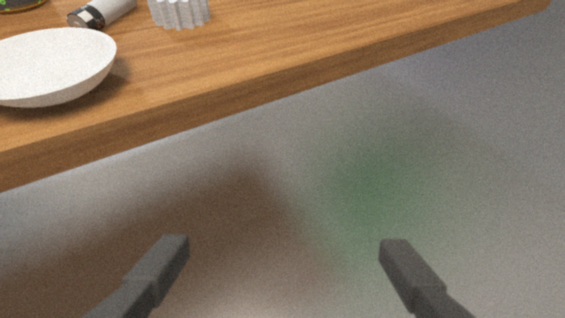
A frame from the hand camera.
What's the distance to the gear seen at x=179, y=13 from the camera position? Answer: 22.6 cm
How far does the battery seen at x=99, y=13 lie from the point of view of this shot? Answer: 21.7 cm
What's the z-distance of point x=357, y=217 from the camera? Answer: 84.2 cm
